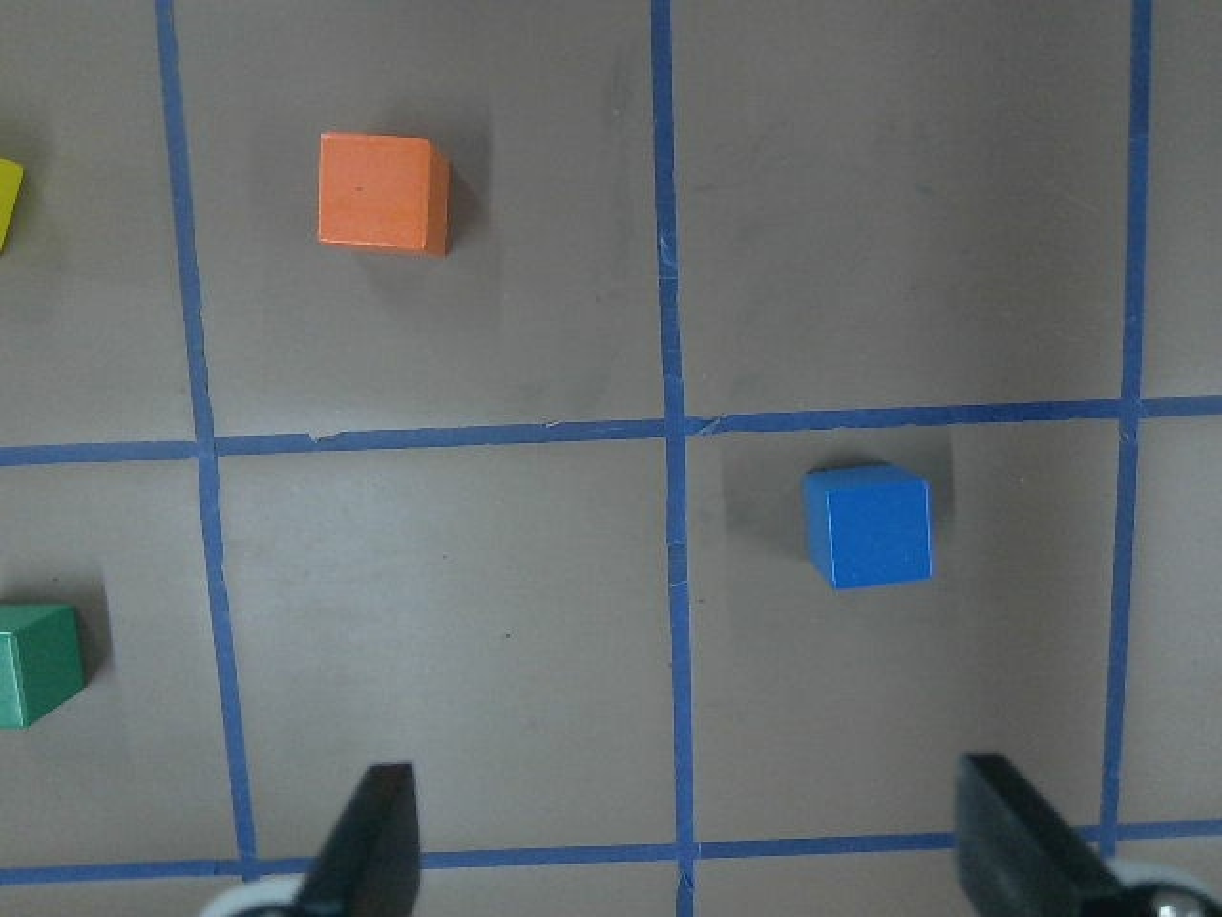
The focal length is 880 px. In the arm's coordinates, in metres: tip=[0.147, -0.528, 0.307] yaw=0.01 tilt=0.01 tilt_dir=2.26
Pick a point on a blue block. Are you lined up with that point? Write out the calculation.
Blue block: at (867, 514)
Spot straight below the gripper: (644, 519)
Offset right in the image ≈ 0.104 m
Offset up in the image ≈ 0.009 m
Image right, in the arm's axes = (cos(yaw), sin(yaw)) = (cos(0.01), sin(0.01)) = (1.000, 0.010)
Image up, in the arm's axes = (-sin(yaw), cos(yaw)) = (-0.010, 1.000)
Move = offset right × image right + offset up × image up = 0.104 × (1.000, 0.010) + 0.009 × (-0.010, 1.000) = (0.104, 0.010) m
Target = tip + move = (0.147, -0.528) + (0.104, 0.010) = (0.251, -0.518) m
Distance to move = √(0.104² + 0.010²) = 0.104 m
Lined up (within 0.02 m)? 0.104 ≥ 0.02, so no
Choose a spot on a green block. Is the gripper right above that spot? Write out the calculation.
Green block: at (41, 644)
Spot straight below the gripper: (644, 519)
Offset right in the image ≈ -0.309 m
Offset up in the image ≈ -0.055 m
Image right, in the arm's axes = (cos(yaw), sin(yaw)) = (cos(0.01), sin(0.01)) = (1.000, 0.010)
Image up, in the arm's axes = (-sin(yaw), cos(yaw)) = (-0.010, 1.000)
Move = offset right × image right + offset up × image up = -0.309 × (1.000, 0.010) + (-0.055) × (-0.010, 1.000) = (-0.308, -0.058) m
Target = tip + move = (0.147, -0.528) + (-0.308, -0.058) = (-0.161, -0.586) m
Distance to move = √((-0.308)² + (-0.058)²) = 0.313 m
Lined up (within 0.02 m)? 0.313 ≥ 0.02, so no
